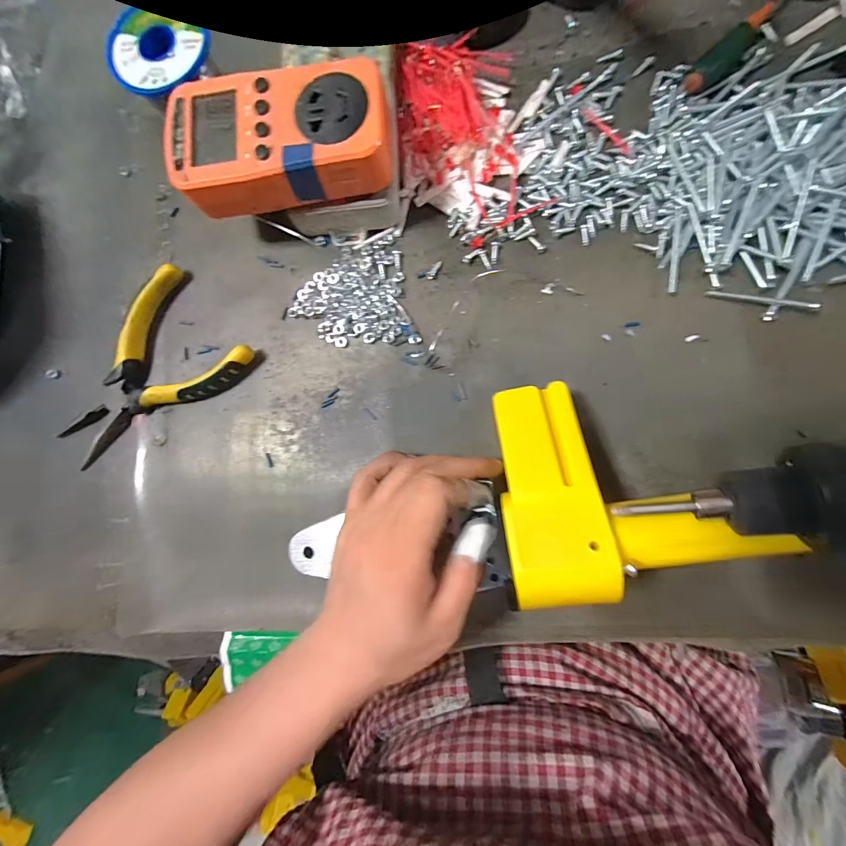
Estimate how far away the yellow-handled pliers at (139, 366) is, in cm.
26.6
